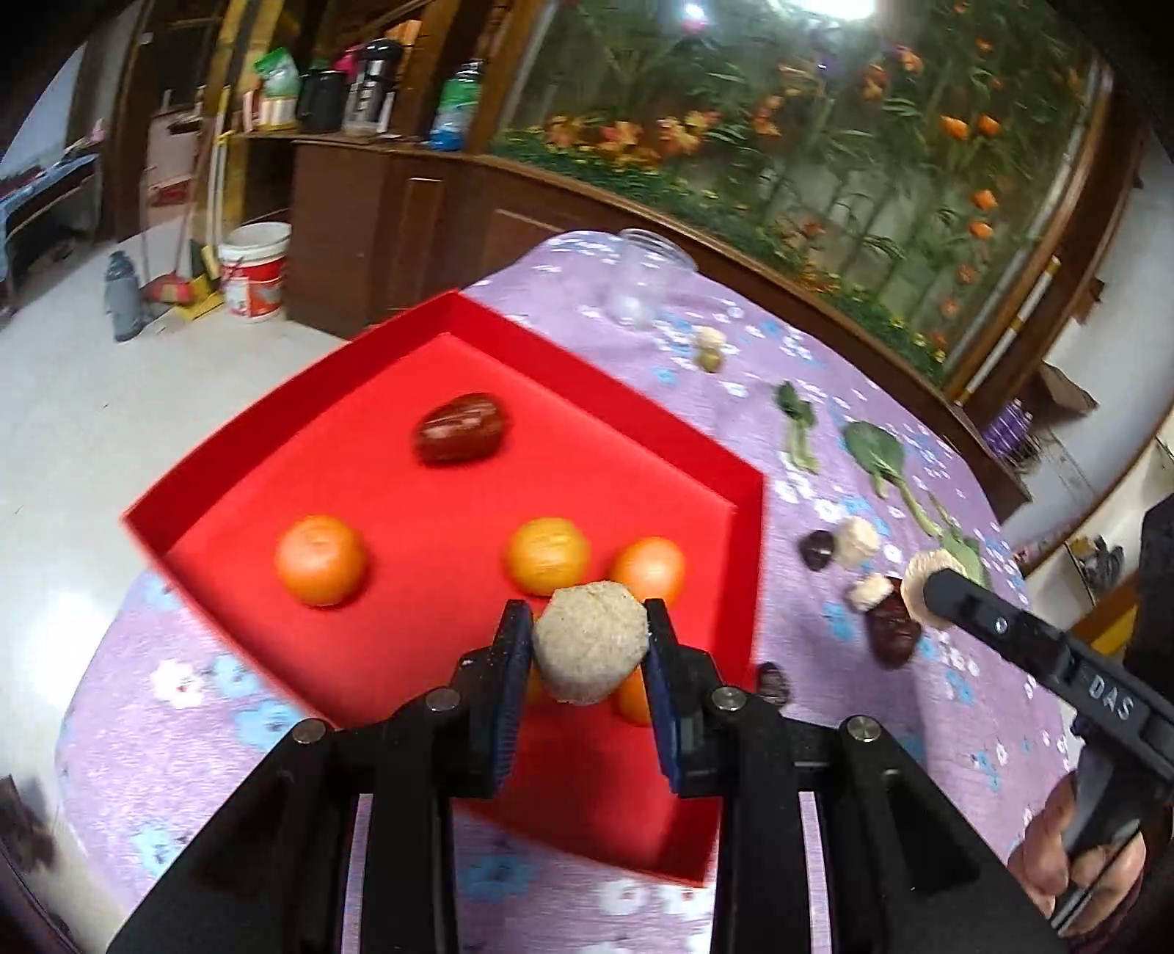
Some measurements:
> If the rough beige ball and the red date were towed in a line straight toward the camera, would the red date be in front?
1. no
2. yes
1
> Which of the red date or the rough beige ball would a wiper moving downward from the image's top border reach sooner?
1. the red date
2. the rough beige ball
1
> Does the red date fail to be farther from the lens than the rough beige ball?
1. no
2. yes
1
